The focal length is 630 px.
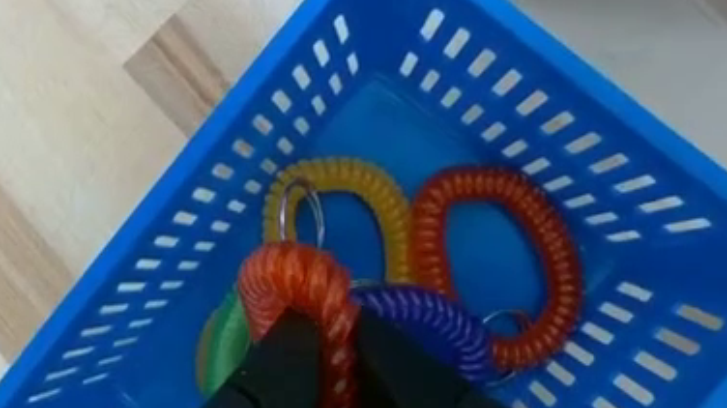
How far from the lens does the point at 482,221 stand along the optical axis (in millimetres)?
182

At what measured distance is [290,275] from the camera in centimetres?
10.6

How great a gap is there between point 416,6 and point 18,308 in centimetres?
14.6

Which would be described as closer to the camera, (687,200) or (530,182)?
(687,200)

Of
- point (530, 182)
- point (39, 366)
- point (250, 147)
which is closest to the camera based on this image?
point (39, 366)

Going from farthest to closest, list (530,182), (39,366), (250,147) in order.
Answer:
(530,182), (250,147), (39,366)

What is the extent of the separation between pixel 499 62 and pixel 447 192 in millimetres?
44

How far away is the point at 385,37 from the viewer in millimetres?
162

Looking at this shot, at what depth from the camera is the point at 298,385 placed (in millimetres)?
73

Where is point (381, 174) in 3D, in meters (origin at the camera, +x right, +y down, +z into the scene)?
(0.004, -0.008, 0.175)

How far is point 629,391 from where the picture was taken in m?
0.149

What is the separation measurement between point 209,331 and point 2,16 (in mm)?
117

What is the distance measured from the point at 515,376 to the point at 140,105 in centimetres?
13.2

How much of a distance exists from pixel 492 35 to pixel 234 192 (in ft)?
0.231

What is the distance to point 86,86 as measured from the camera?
0.182 m

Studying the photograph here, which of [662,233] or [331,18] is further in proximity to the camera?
[662,233]

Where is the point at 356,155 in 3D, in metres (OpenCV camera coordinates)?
(-0.003, -0.014, 0.181)

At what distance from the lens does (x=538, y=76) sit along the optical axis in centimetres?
13.4

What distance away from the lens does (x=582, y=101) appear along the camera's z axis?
0.132 m

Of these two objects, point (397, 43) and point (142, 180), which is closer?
point (397, 43)

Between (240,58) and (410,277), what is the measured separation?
0.263 feet

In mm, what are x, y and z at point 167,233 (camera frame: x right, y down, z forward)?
(-44, 6, 136)

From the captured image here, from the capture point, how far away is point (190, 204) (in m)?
0.136
